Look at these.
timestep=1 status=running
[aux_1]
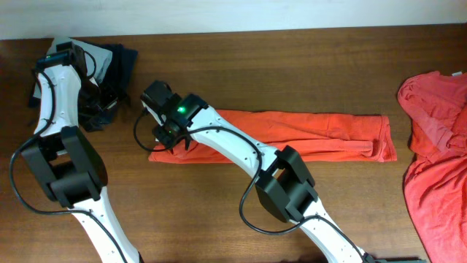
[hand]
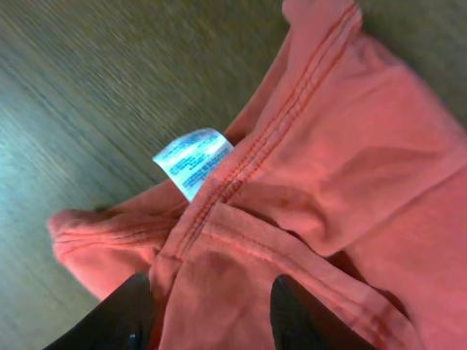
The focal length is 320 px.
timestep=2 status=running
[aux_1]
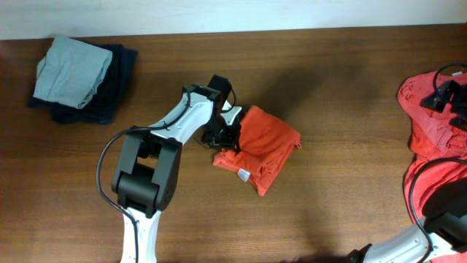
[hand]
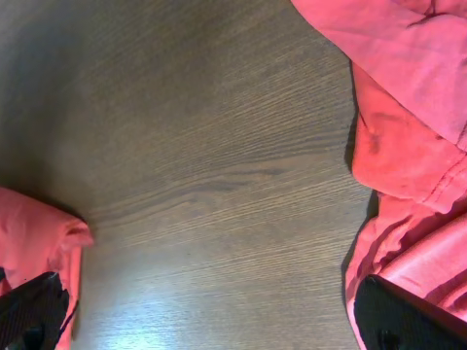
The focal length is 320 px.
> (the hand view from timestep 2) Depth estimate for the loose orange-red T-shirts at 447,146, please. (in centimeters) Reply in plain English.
Roughly 24.8 centimeters.
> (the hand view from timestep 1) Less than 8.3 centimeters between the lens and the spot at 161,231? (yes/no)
no
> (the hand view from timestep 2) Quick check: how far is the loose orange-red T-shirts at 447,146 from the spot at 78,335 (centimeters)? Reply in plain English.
Approximately 49.4 centimeters.
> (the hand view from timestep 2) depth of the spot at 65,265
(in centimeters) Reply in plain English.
The spot at 65,265 sits about 39.4 centimeters away.
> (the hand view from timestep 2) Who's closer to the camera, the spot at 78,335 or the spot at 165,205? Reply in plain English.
The spot at 165,205 is closer.
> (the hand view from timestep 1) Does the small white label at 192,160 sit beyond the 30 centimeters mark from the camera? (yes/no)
no
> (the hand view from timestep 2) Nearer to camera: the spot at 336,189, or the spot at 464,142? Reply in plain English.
Pretty sure it's the spot at 464,142.
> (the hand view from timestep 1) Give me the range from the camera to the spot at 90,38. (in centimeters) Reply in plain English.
Close to 15.5 centimeters.
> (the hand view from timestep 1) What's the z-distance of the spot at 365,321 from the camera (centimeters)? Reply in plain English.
Looks like 13.6 centimeters.
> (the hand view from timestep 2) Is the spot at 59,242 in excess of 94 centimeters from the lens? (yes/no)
no
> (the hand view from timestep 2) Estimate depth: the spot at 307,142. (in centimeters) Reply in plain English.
Its depth is about 28.8 centimeters.
